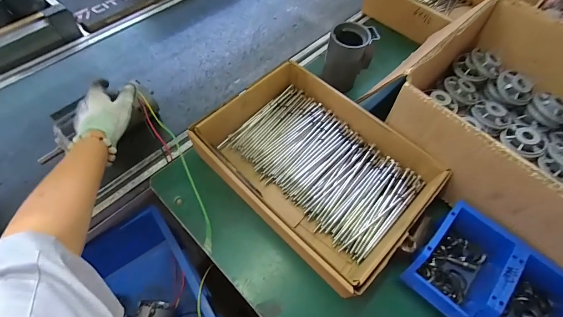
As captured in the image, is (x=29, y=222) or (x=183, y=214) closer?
(x=29, y=222)

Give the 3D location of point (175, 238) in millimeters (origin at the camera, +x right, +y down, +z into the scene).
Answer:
(-220, 166, 599)

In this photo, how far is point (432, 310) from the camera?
0.456m

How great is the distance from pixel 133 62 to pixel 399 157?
0.658m

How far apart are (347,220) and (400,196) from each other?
0.341ft

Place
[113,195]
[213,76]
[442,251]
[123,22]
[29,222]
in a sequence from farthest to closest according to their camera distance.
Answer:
[123,22]
[213,76]
[113,195]
[442,251]
[29,222]

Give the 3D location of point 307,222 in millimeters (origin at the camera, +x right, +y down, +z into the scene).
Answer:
(45, 111, 498)

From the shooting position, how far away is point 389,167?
0.530m

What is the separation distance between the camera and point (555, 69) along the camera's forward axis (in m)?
0.585

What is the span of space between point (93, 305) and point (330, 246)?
0.338 meters

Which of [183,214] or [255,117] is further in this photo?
[255,117]

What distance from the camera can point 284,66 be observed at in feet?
1.917

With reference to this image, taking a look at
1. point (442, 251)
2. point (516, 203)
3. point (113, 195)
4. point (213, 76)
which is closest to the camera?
point (516, 203)

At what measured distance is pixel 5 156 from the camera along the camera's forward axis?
59.3 centimetres

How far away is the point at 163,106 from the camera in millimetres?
658

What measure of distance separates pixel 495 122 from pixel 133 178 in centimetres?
72.4

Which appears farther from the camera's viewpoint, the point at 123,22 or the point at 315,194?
the point at 123,22

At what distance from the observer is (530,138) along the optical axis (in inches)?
21.97

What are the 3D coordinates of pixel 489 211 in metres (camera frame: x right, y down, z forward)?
(0.327, 0.083, 0.456)

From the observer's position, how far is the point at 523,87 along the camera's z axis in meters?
0.589

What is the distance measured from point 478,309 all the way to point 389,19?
680 mm

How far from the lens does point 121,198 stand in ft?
1.799

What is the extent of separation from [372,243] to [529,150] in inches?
14.37
